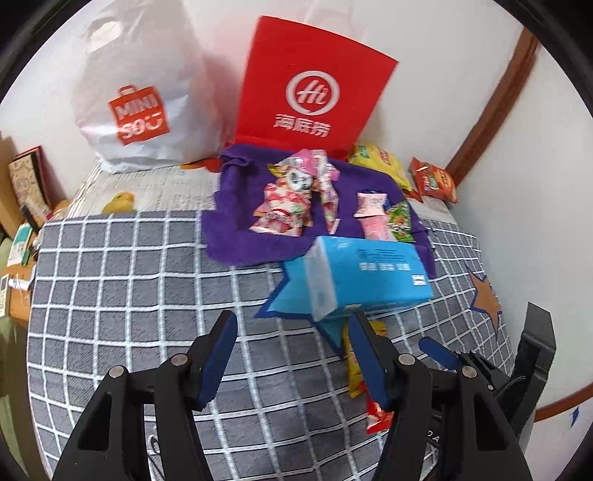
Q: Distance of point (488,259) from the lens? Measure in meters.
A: 0.511
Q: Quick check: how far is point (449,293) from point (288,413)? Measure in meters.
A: 0.346
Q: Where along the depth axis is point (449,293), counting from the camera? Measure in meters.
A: 0.346
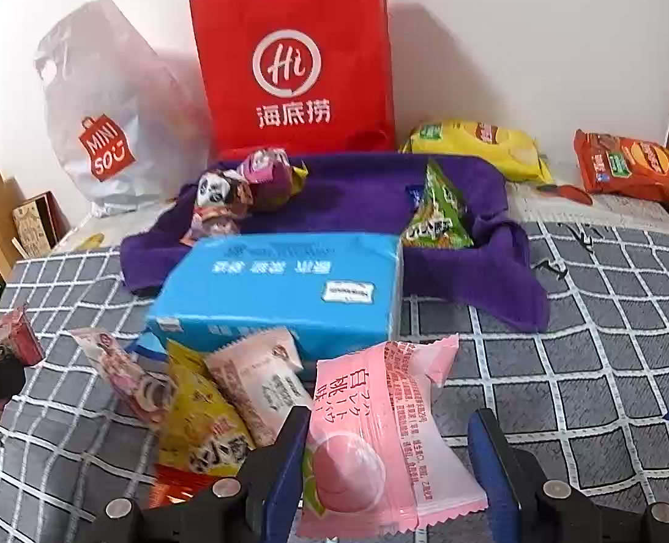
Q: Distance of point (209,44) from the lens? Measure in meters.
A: 0.383
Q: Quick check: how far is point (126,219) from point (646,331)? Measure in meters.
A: 0.610
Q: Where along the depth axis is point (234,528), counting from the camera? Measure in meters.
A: 0.064
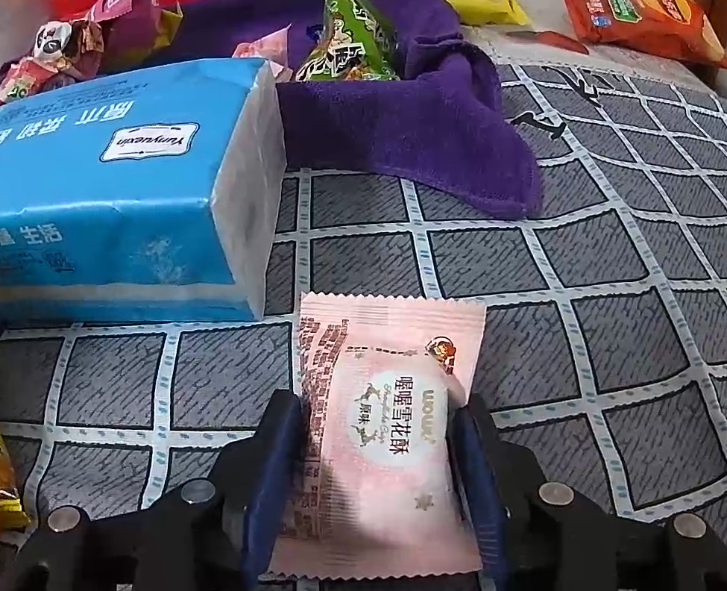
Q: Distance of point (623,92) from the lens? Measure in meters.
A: 0.242
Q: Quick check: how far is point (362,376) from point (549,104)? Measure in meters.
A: 0.198
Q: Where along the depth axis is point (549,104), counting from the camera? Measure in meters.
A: 0.223
